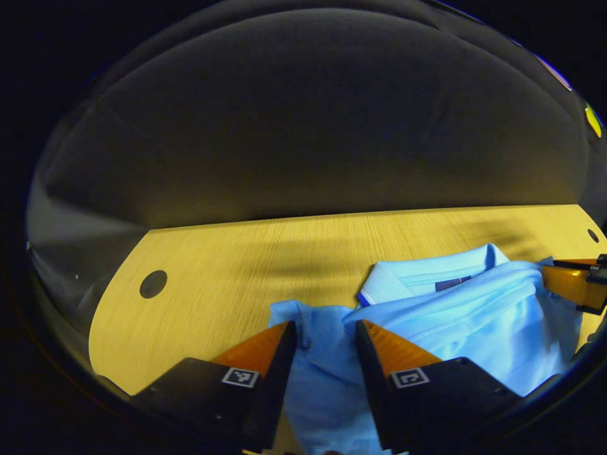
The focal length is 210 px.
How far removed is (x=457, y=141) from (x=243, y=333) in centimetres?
31.2

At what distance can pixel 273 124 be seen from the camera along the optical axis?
16.2 cm

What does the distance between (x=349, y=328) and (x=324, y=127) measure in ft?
0.630

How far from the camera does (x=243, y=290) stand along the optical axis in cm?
19.7

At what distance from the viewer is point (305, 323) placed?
0.138 metres

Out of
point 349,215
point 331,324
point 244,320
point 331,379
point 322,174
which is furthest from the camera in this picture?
point 349,215

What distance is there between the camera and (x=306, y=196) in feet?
0.790

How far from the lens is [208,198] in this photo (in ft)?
0.793

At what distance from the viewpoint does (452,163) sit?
0.596 ft

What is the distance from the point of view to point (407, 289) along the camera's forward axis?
155 mm

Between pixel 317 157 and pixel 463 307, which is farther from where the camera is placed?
pixel 317 157

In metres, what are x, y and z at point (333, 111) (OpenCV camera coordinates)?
(0.023, -0.116, 0.150)

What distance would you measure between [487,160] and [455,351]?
25.2 centimetres

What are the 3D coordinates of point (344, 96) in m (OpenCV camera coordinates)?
(0.030, -0.127, 0.136)

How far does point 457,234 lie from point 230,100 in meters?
0.304

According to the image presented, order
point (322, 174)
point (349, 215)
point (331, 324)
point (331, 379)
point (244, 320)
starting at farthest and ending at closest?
point (349, 215) > point (322, 174) > point (244, 320) > point (331, 324) > point (331, 379)

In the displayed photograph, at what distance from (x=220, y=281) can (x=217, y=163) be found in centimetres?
14.7

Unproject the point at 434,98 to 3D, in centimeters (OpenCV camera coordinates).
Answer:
(11.6, -13.8, 12.1)

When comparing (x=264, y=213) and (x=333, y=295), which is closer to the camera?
(x=333, y=295)

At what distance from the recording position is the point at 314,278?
198 millimetres

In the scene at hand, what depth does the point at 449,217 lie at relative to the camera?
228 mm

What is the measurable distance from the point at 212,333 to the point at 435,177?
0.315 meters
